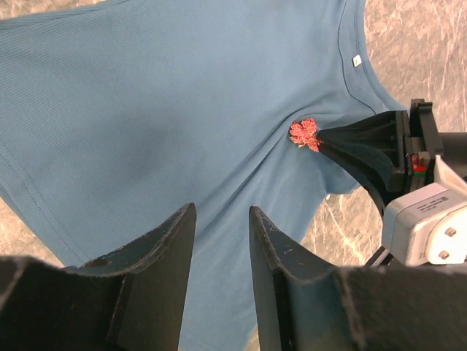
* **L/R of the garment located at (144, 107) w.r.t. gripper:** Left
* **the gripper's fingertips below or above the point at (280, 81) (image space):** Below
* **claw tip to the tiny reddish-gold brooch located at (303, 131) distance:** 8.1 in
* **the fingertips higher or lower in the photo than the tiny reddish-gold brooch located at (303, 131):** Lower
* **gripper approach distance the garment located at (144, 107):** 4.8 in
